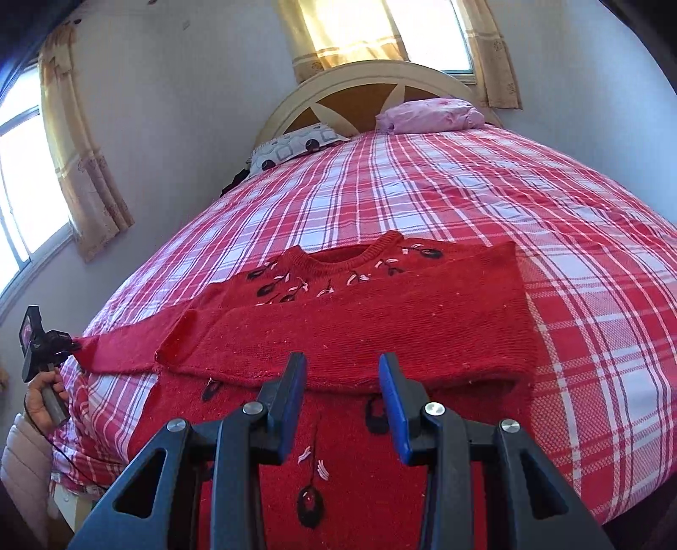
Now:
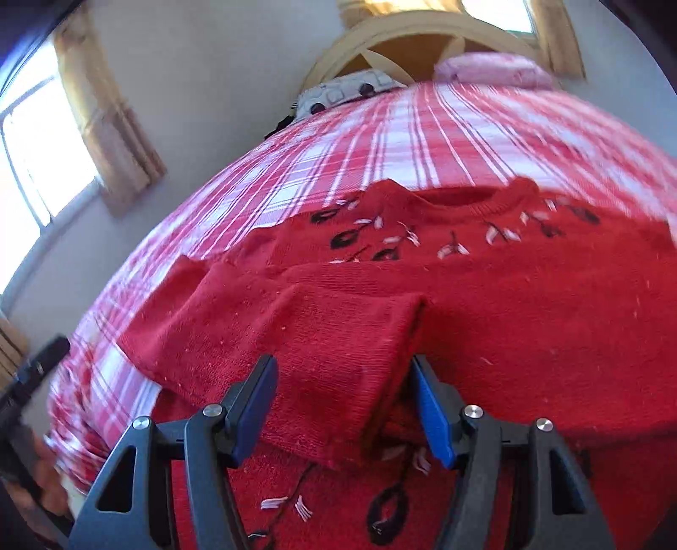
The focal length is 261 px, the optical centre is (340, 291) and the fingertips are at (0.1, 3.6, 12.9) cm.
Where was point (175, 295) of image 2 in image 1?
[156, 331]
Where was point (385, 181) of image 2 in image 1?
[294, 248]
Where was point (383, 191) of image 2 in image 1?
[292, 256]
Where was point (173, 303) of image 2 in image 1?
[157, 335]
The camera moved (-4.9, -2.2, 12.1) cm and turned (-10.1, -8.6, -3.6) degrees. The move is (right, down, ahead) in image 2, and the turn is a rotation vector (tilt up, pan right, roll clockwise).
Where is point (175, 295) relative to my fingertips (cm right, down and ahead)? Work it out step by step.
In image 1: (156, 331)
Lens distortion: too large to triangulate
Depth by eye ~ 22.2 cm
Right of the camera ~ -16.5 cm
Down from the camera ~ 0.4 cm
From the fingertips = (right, down, depth) - fingertips = (-16.5, 0.4, 22.2) - (0.1, 3.6, 12.9) = (-16.6, -3.2, 9.3) cm
Is that point where the fingertips would close? no
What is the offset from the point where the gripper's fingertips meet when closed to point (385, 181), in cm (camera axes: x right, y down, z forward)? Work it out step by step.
In image 1: (294, 248)
Lens distortion: too large to triangulate
Depth by eye ~ 23.4 cm
Right of the camera ~ 4.3 cm
Down from the camera ~ -10.6 cm
From the fingertips = (right, down, depth) - fingertips = (4.3, -10.6, 23.4) - (0.1, 3.6, 12.9) = (4.2, -14.2, 10.5) cm
Is that point where the fingertips would close? no
